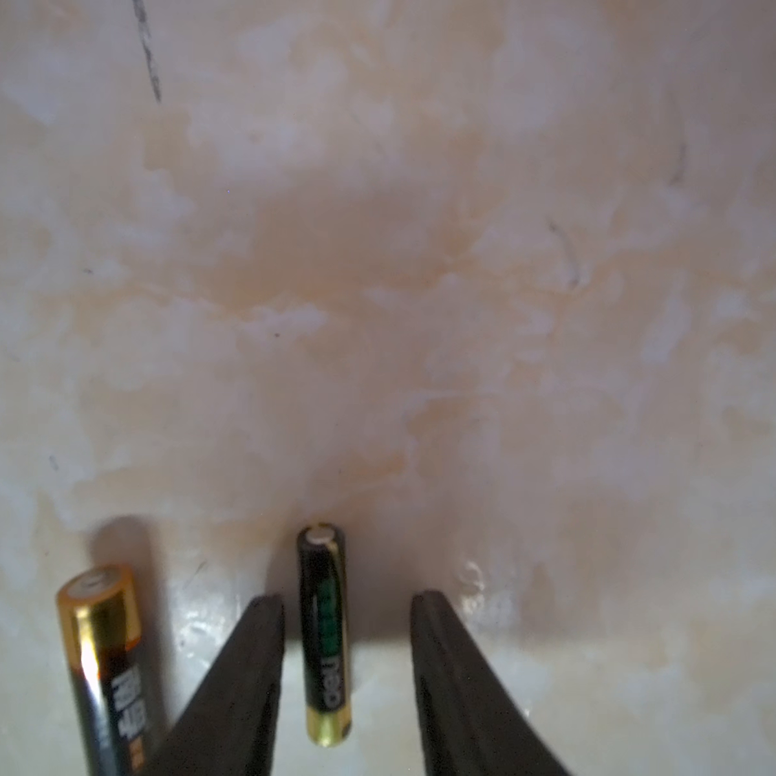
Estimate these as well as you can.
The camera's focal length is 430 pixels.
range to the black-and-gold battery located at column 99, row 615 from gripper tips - 5.0 centimetres
